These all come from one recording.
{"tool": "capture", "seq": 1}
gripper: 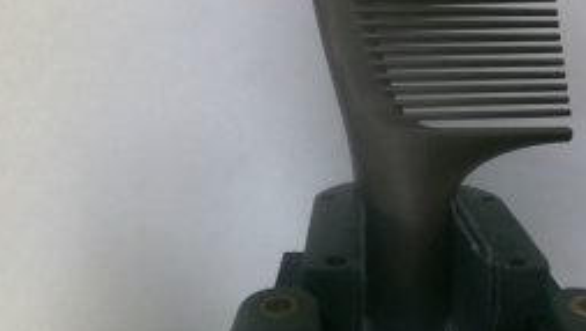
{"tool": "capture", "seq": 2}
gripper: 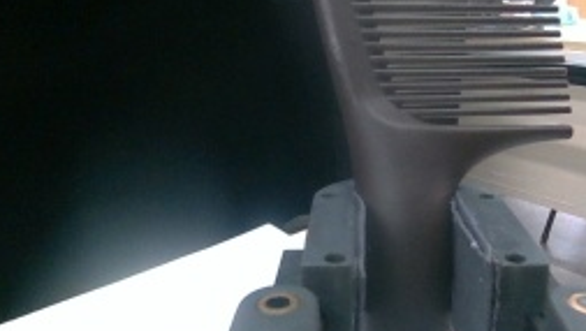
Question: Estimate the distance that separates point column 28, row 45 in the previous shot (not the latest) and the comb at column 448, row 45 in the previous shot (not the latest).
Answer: 18.2 cm

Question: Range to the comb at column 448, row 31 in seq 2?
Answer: 8.4 cm

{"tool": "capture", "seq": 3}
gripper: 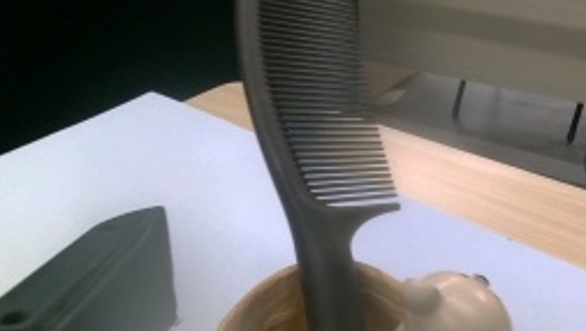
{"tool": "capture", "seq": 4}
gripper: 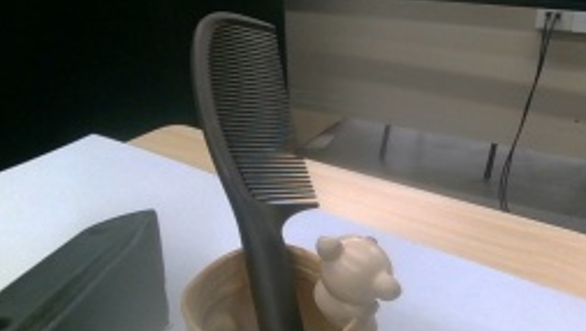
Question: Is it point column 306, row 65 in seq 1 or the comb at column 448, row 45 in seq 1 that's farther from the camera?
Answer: Point column 306, row 65 in seq 1

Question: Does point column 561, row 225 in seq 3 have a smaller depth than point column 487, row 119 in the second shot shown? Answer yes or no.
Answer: No

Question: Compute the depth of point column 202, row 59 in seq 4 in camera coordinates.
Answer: 24.1 cm

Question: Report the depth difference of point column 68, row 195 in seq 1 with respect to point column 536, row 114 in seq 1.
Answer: 10.8 cm

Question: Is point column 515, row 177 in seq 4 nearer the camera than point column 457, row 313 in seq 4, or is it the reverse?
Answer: Point column 457, row 313 in seq 4

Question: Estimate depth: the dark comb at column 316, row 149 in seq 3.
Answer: 17.2 cm

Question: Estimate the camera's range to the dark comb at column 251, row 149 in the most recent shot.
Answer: 23.8 cm

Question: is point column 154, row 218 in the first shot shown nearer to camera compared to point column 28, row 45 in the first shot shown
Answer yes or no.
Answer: Yes

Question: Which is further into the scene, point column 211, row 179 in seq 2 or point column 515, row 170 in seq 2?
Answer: Point column 515, row 170 in seq 2

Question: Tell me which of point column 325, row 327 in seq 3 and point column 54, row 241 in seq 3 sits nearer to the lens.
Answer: Point column 325, row 327 in seq 3

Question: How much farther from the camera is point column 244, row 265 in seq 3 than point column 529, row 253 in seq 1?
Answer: 22.1 cm

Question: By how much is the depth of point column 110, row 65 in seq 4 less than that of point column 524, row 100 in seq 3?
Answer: 61.6 cm

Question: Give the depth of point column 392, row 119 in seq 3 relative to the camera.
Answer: 193.2 cm

